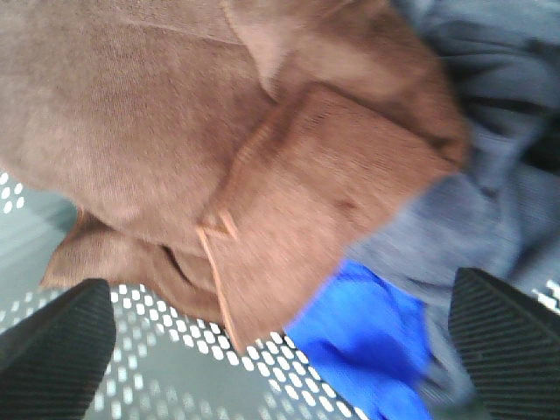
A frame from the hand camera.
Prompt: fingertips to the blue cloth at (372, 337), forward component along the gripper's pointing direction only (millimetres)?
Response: 105 millimetres

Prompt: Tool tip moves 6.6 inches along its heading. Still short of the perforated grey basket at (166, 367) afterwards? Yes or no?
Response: no

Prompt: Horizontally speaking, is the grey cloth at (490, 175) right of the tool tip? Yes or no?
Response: yes

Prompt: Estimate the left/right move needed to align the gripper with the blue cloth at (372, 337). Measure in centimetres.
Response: right 5.7 centimetres

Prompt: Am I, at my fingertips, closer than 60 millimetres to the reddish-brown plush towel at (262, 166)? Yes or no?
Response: no

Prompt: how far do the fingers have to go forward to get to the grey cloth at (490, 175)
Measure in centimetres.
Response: 9.4 centimetres

